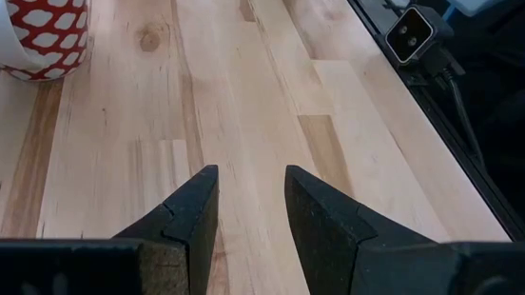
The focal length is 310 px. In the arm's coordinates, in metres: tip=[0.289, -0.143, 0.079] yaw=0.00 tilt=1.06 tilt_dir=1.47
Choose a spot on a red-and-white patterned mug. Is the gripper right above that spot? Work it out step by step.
Red-and-white patterned mug: at (35, 9)
Where the gripper would land: (218, 257)
Error right in the image: about -0.121 m
Error up in the image: about 0.108 m
Image right, in the arm's axes = (cos(yaw), sin(yaw)) = (cos(0.00), sin(0.00)) = (1.000, 0.000)
Image up, in the arm's axes = (-sin(yaw), cos(yaw)) = (0.000, 1.000)
Move = error right * image right + error up * image up = -0.121 * (1.000, 0.000) + 0.108 * (0.000, 1.000) = (-0.121, 0.108) m
Goal = tip + move = (0.289, -0.143) + (-0.121, 0.108) = (0.168, -0.035) m
Distance to move = sqrt((-0.121)^2 + 0.108^2) = 0.162 m
Lined up (within 0.02 m)? 0.162 >= 0.02, so no
